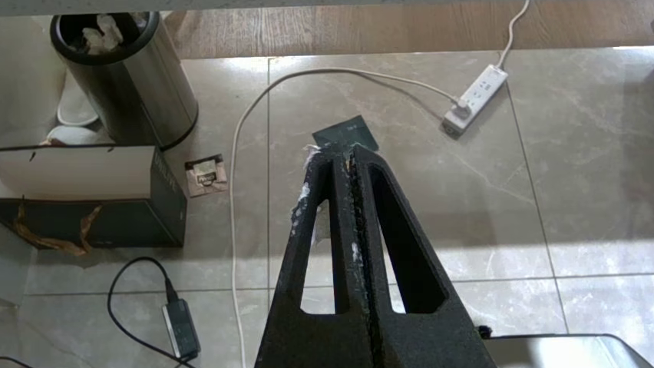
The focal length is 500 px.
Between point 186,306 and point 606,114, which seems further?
point 606,114

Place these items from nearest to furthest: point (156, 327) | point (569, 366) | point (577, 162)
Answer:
point (569, 366), point (156, 327), point (577, 162)

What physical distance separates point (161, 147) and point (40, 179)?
13.49 inches

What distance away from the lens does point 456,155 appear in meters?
1.198

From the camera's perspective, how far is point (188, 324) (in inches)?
39.19

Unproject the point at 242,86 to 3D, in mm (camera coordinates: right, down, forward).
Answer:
(-218, -249, 1267)

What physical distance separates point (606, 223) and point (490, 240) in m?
0.264

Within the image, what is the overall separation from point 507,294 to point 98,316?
847 millimetres

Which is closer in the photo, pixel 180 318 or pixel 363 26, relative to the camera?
pixel 180 318

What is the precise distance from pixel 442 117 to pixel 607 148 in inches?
15.42

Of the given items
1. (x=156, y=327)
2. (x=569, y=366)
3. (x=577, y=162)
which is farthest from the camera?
(x=577, y=162)

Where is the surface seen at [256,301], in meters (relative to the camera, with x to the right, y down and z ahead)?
(-0.147, 0.242, 1.030)

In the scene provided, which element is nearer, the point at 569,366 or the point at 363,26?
the point at 569,366

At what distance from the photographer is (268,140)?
3.936 ft

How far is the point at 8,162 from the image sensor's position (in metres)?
0.857

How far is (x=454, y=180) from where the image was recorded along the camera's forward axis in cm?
117.0

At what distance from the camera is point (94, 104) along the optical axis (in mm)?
1039

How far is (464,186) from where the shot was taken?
1.165 m

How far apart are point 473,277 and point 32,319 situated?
0.921 m

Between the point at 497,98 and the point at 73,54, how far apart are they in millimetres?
973

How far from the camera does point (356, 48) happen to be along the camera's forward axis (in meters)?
1.341

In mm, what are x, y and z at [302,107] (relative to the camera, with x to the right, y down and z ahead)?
(-64, -191, 1243)

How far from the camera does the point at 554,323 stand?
1.038m
